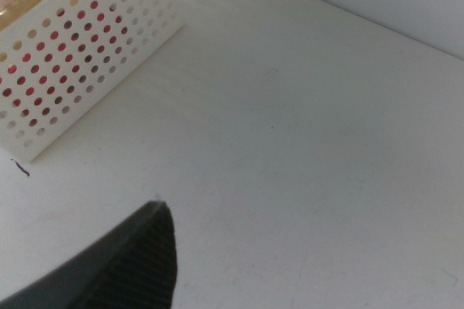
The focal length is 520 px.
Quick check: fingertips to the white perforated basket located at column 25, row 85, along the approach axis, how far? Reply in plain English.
Something like 322 mm.
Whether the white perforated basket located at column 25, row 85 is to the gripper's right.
Nope
